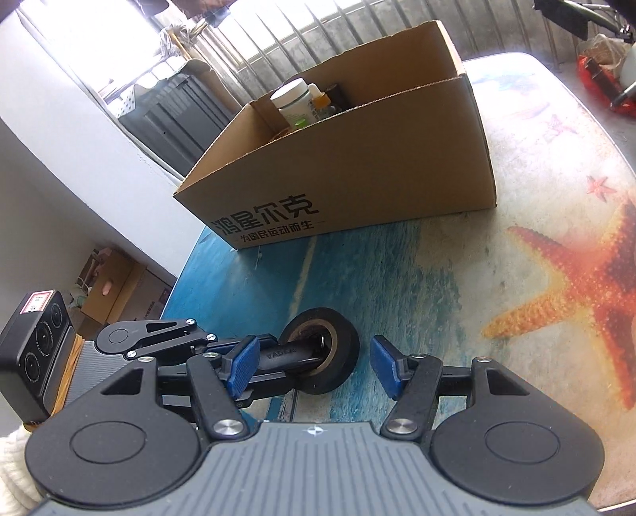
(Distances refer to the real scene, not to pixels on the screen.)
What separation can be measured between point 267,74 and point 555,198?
6.199 ft

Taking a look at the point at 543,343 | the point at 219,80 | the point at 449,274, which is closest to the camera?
the point at 543,343

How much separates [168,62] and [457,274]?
199.5 centimetres

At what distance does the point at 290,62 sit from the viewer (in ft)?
4.726

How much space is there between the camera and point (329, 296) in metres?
0.235

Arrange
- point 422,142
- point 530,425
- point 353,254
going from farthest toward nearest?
point 353,254 > point 422,142 > point 530,425

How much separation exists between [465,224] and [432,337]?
0.090 meters

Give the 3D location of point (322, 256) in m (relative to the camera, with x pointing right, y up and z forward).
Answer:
(0.006, 0.012, 0.266)

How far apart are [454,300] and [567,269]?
0.272ft

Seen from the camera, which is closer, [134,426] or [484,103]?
[134,426]

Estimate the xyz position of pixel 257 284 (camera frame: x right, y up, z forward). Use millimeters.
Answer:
(-59, -15, 295)

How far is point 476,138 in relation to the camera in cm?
14.9

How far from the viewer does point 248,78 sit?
1.613 meters

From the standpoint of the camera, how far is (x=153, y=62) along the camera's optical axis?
49.42 inches

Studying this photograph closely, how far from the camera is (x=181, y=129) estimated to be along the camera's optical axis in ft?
3.321

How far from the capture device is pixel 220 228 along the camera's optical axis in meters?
0.318

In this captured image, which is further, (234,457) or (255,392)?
(255,392)

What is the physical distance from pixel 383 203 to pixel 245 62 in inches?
73.37

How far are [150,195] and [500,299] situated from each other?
103.2 cm

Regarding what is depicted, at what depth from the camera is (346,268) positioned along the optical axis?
24.3cm

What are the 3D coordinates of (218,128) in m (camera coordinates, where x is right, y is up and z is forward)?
(-0.430, 0.626, 1.149)

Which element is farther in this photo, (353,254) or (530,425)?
(353,254)

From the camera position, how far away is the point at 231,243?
0.341 meters
